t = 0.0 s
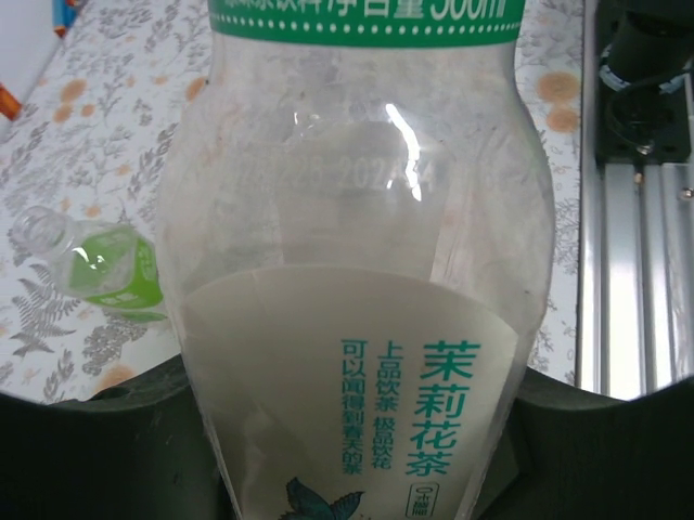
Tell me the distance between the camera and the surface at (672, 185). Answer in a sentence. The z-distance from the camera to the surface at (672, 185) is 35.1 cm.
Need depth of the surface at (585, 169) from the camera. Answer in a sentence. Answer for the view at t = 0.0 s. Judging by eye, the surface at (585, 169) is 37.3 cm from the camera.
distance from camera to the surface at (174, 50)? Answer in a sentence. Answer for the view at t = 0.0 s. Relative to the camera, the surface at (174, 50) sits at a depth of 56.5 cm.
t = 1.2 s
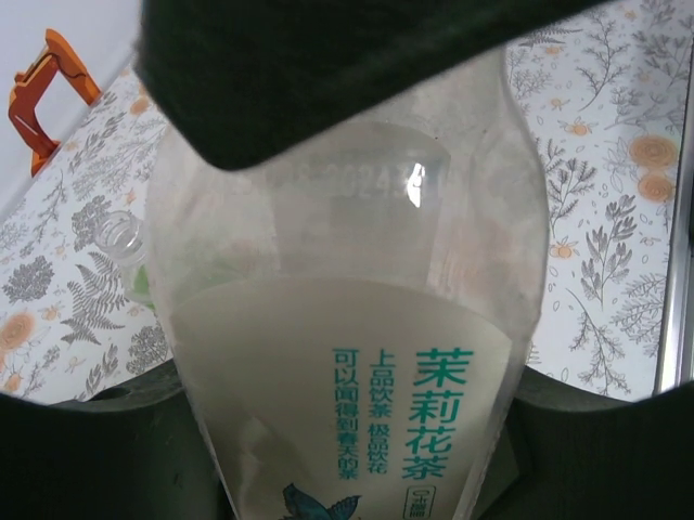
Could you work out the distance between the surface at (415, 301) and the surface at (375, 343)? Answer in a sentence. The actual distance between the surface at (415, 301) and the surface at (375, 343) is close to 0.9 cm.
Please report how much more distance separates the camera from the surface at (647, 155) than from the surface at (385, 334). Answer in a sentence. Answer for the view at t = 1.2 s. The offset in depth of the surface at (647, 155) relative to the surface at (385, 334) is 32.9 cm.
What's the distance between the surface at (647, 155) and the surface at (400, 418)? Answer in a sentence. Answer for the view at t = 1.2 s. The vector from the surface at (647, 155) to the surface at (400, 418) has a length of 44.1 cm.
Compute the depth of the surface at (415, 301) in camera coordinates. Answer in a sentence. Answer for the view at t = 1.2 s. The surface at (415, 301) sits 6.1 cm from the camera.
